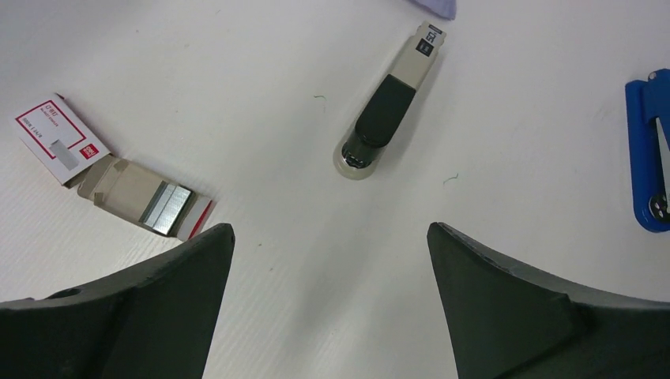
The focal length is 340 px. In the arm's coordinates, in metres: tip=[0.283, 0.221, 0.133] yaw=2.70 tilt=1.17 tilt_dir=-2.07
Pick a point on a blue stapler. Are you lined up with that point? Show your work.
Blue stapler: pixel (648, 94)
Where the gripper would land if lowered vertically: (311, 254)
Error right in the picture: about 0.322 m
Error up in the picture: about 0.154 m
Picture right, in the arm's axes = (cos(yaw), sin(yaw)) = (cos(2.70), sin(2.70)) = (-0.904, 0.427)
Picture up, in the arm's axes = (-sin(yaw), cos(yaw)) = (-0.427, -0.904)
Move = error right * picture right + error up * picture up = 0.322 * (-0.904, 0.427) + 0.154 * (-0.427, -0.904) = (-0.357, -0.002) m
Goal = tip + move = (0.283, 0.221) + (-0.357, -0.002) = (-0.074, 0.219) m
Distance to move = sqrt((-0.357)^2 + (-0.002)^2) = 0.357 m
Lined up (within 0.02 m)? 0.357 >= 0.02, so no
